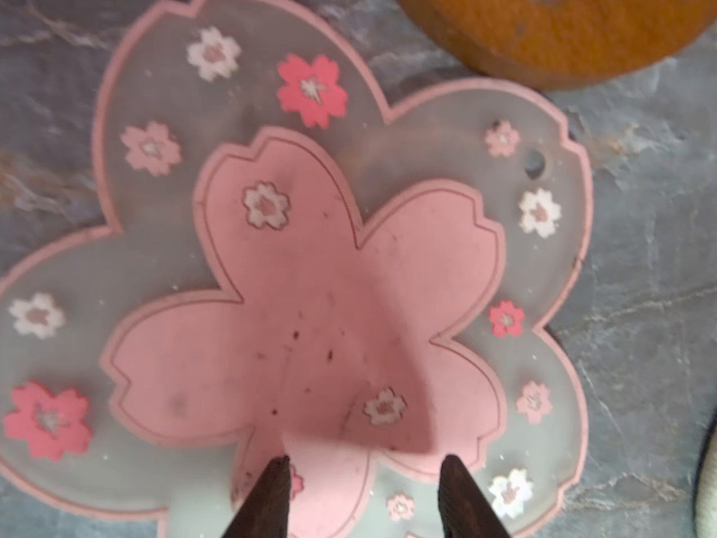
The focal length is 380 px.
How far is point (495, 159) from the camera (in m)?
0.097
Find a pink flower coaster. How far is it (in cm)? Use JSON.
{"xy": [307, 304], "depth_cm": 9.4}
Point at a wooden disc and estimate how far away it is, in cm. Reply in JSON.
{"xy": [556, 5], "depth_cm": 8.5}
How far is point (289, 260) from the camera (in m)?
0.092
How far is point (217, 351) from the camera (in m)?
0.092
